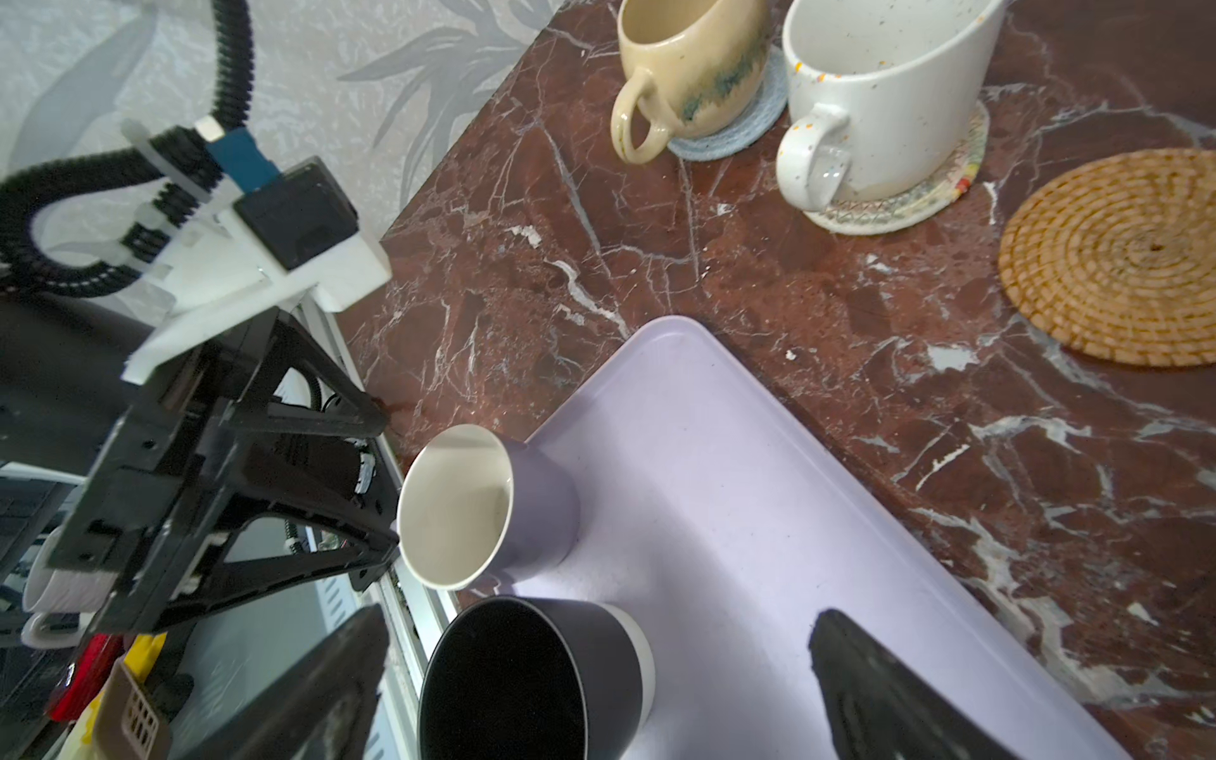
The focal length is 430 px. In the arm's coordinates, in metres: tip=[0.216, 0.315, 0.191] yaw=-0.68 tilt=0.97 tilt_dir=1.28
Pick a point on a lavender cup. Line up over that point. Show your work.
Lavender cup: at (526, 507)
Going straight down, the gripper lands at: (739, 596)
Offset right in the image ≈ -0.096 m
Offset up in the image ≈ 0.044 m
Image right, in the arm's axes = (cos(yaw), sin(yaw)) = (cos(-0.68), sin(-0.68)) = (0.778, -0.629)
Image up, in the arm's axes = (-sin(yaw), cos(yaw)) = (0.629, 0.778)
Move = offset right × image right + offset up × image up = -0.096 × (0.778, -0.629) + 0.044 × (0.629, 0.778) = (-0.047, 0.095) m
Goal = tip + move = (0.216, 0.315) + (-0.047, 0.095) = (0.169, 0.410) m
Length of the move = √((-0.047)² + 0.095²) = 0.106 m
Already lined up (within 0.02 m)? 0.106 ≥ 0.02, so no
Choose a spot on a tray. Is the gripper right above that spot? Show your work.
Tray: at (724, 461)
Going straight down, the gripper lands at: (739, 596)
Offset right in the image ≈ 0.000 m
Offset up in the image ≈ 0.071 m
Image right, in the arm's axes = (cos(yaw), sin(yaw)) = (cos(-0.68), sin(-0.68)) = (0.778, -0.629)
Image up, in the arm's axes = (-sin(yaw), cos(yaw)) = (0.629, 0.778)
Move = offset right × image right + offset up × image up = 0.000 × (0.778, -0.629) + 0.071 × (0.629, 0.778) = (0.045, 0.055) m
Goal = tip + move = (0.216, 0.315) + (0.045, 0.055) = (0.261, 0.370) m
Length of the move = √(0.045² + 0.055²) = 0.071 m
Lined up (within 0.02 m)? 0.071 ≥ 0.02, so no
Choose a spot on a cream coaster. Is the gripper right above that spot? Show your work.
Cream coaster: at (922, 204)
Going straight down, the gripper lands at: (739, 596)
Offset right in the image ≈ 0.133 m
Offset up in the image ≈ 0.199 m
Image right, in the arm's axes = (cos(yaw), sin(yaw)) = (cos(-0.68), sin(-0.68)) = (0.778, -0.629)
Image up, in the arm's axes = (-sin(yaw), cos(yaw)) = (0.629, 0.778)
Move = offset right × image right + offset up × image up = 0.133 × (0.778, -0.629) + 0.199 × (0.629, 0.778) = (0.229, 0.071) m
Goal = tip + move = (0.216, 0.315) + (0.229, 0.071) = (0.445, 0.386) m
Length of the move = √(0.229² + 0.071²) = 0.240 m
Lined up (within 0.02 m)? 0.240 ≥ 0.02, so no
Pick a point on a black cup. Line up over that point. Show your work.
Black cup: at (526, 672)
Going straight down, the gripper lands at: (739, 596)
Offset right in the image ≈ -0.119 m
Offset up in the image ≈ -0.037 m
Image right, in the arm's axes = (cos(yaw), sin(yaw)) = (cos(-0.68), sin(-0.68)) = (0.778, -0.629)
Image up, in the arm's axes = (-sin(yaw), cos(yaw)) = (0.629, 0.778)
Move = offset right × image right + offset up × image up = -0.119 × (0.778, -0.629) + (-0.037) × (0.629, 0.778) = (-0.116, 0.046) m
Goal = tip + move = (0.216, 0.315) + (-0.116, 0.046) = (0.100, 0.361) m
Length of the move = √((-0.116)² + 0.046²) = 0.125 m
Already lined up (within 0.02 m)? 0.125 ≥ 0.02, so no
